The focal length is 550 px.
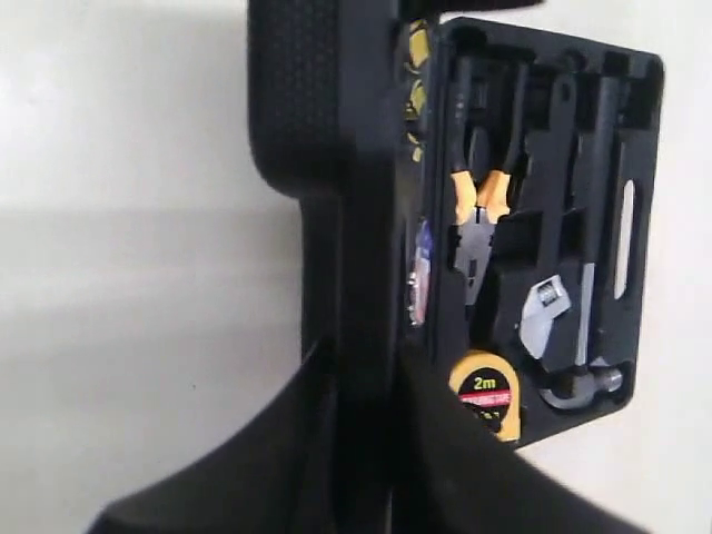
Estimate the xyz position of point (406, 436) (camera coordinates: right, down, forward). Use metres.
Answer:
(0.009, 0.032, 0.093)

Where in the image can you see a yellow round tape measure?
[488, 392]

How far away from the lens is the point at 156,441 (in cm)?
27.7

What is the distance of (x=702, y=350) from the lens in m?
0.541

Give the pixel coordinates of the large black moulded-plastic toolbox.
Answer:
(648,167)

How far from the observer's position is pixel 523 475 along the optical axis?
6.9cm

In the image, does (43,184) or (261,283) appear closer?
(43,184)

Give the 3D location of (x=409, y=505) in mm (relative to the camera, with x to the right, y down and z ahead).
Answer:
(9, 41, 87)

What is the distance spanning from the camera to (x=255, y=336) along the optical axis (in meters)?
0.299

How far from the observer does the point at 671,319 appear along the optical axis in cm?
49.2

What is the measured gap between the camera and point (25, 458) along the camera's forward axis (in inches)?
9.68

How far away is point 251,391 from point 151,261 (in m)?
0.090

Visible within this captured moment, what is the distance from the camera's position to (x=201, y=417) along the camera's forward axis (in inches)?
11.37

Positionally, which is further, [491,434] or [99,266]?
[99,266]

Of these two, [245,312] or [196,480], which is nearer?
[196,480]

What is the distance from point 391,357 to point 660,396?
0.509 meters

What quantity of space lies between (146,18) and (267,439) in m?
0.235

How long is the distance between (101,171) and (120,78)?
0.141 feet

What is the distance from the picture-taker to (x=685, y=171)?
18.77 inches
